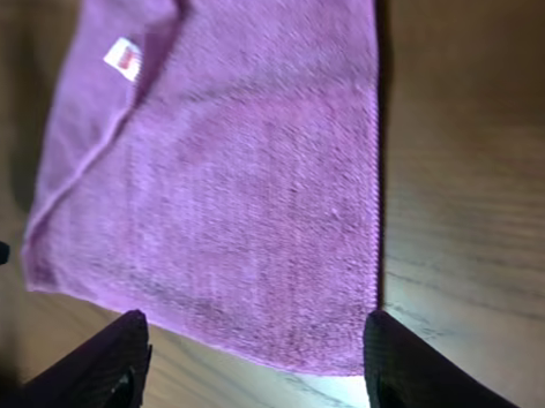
What's the z-distance of point <263, 229> from the camera (centimetres)?
Answer:
20.9
Tell me which of point <95, 107> and point <118, 324> is more distant from the lens.
Answer:
point <95, 107>
distance from camera to point <58, 259> (centimetres)?
Answer:
32.1
Tell me the distance from the viewpoint to point <536, 106>. Measure in centimetres.
Answer:
14.8
How much distance separates the camera from point <258, 369> (centimetres)?
Answer:
22.6
How far back from the lens is point <484, 231> (centimetres)?
Answer:
16.1
what is distance between point <95, 107> and point <484, 231>
Measure in centimetres.
Answer:
26.2
